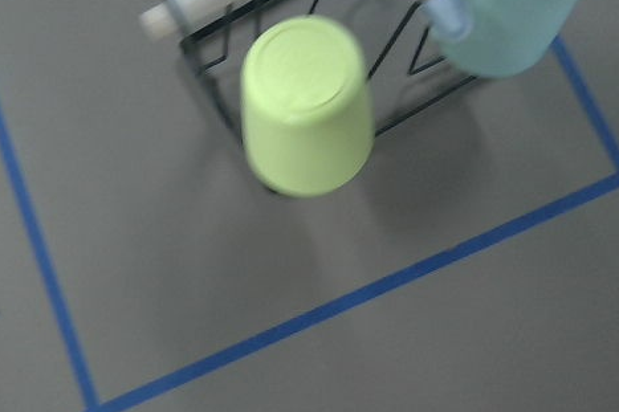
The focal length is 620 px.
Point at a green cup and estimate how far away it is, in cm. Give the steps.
Pixel: (309, 127)
Opposite edges: (242, 115), (368, 97)
Apparent size = sqrt((368 - 242)^2 + (115 - 97)^2) = 127 px
True size: about 6.4 cm
Depth = focal length * true size / apparent size = 620 * 6.4 / 127 = 31.2 cm
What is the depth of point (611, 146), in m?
0.440
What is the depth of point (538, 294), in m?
0.424
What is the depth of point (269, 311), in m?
0.431
